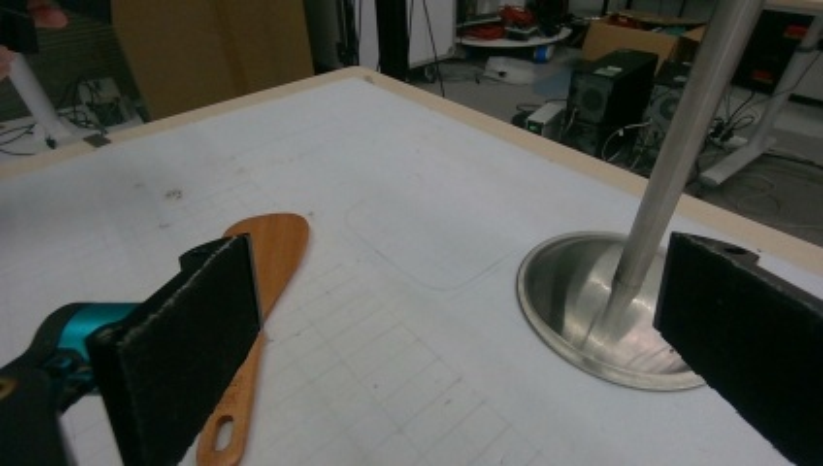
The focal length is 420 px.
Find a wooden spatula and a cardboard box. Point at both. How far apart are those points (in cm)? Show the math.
Wooden spatula: at (278, 230), depth ≈ 37.2 cm
Cardboard box: at (212, 51), depth ≈ 168.8 cm
Difference in the image plane ≈ 99.6 cm
Depth difference = 168.8 - 37.2 = 131.6 cm
Distance = √(difference in the image plane² + depth difference²) = √(99.6² + 131.6²) = 165.0 cm
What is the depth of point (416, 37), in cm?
235.8
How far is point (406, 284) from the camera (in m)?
0.32
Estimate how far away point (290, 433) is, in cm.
23.5
